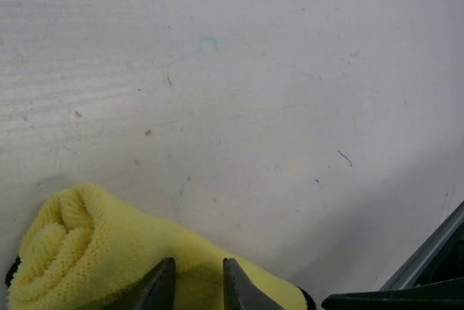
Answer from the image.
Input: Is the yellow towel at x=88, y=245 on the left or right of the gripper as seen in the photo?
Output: It's left for the yellow towel at x=88, y=245.
